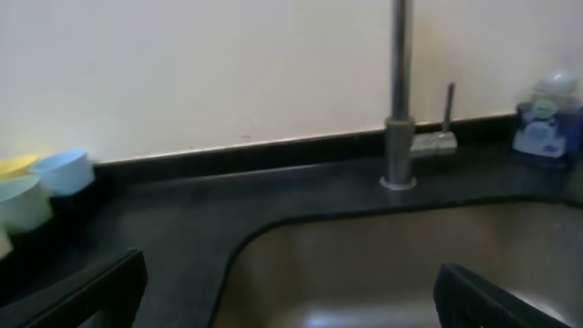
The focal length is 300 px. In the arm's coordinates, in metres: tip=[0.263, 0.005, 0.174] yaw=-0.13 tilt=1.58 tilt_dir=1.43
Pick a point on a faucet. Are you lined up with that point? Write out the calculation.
Faucet: at (405, 145)
Going straight down, the gripper lands: below the picture
Error right in the picture ≈ 0.133 m
Error up in the picture ≈ 0.296 m
Picture right, in the arm's axes = (cos(yaw), sin(yaw)) = (cos(-0.13), sin(-0.13)) = (0.992, -0.130)
Picture up, in the arm's axes = (-sin(yaw), cos(yaw)) = (0.130, 0.992)
Move = error right × picture right + error up × picture up = 0.133 × (0.992, -0.130) + 0.296 × (0.130, 0.992) = (0.170, 0.276) m
New position = tip + move = (0.263, 0.005) + (0.170, 0.276) = (0.433, 0.281) m
Length of the move = √(0.170² + 0.276²) = 0.324 m
Lined up (within 0.02 m)? 0.324 ≥ 0.02, so no
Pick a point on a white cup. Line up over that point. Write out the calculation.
White cup: at (25, 206)
Going straight down, the gripper lands: below the picture
Error right in the picture ≈ -0.366 m
Error up in the picture ≈ 0.236 m
Picture right, in the arm's axes = (cos(yaw), sin(yaw)) = (cos(-0.13), sin(-0.13)) = (0.992, -0.130)
Picture up, in the arm's axes = (-sin(yaw), cos(yaw)) = (0.130, 0.992)
Move = error right × picture right + error up × picture up = -0.366 × (0.992, -0.130) + 0.236 × (0.130, 0.992) = (-0.332, 0.282) m
New position = tip + move = (0.263, 0.005) + (-0.332, 0.282) = (-0.069, 0.287) m
Length of the move = √((-0.332)² + 0.282²) = 0.436 m
Lined up before moving (within 0.02 m)? 0.436 ≥ 0.02, so no
